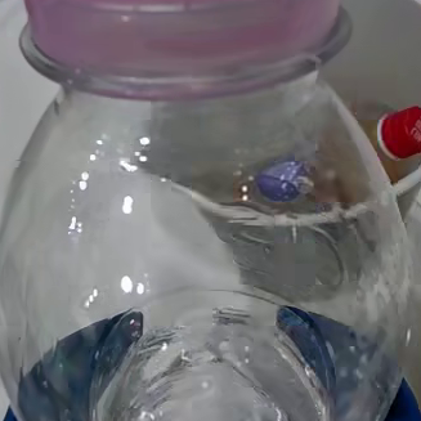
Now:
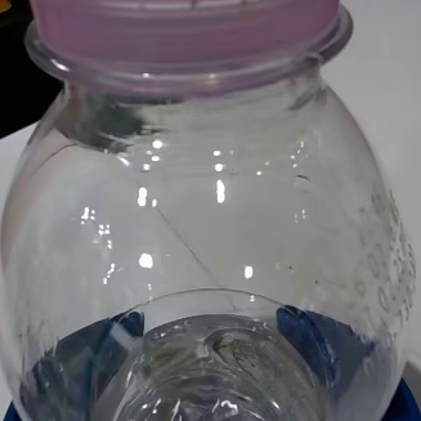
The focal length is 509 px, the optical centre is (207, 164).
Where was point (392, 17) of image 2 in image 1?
out of view
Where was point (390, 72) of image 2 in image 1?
out of view
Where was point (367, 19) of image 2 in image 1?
out of view
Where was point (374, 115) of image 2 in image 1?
out of view
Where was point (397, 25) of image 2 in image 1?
out of view
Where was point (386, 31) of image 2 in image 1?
out of view
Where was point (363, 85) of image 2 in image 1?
out of view
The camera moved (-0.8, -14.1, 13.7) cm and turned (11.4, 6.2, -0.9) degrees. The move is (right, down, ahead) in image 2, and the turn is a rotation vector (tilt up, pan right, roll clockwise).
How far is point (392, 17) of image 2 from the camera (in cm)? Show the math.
In image 1: out of view, so can't triangulate
Depth by eye: about 82.8 cm
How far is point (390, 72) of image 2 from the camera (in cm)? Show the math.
In image 1: out of view, so can't triangulate
Depth by eye: about 73.3 cm
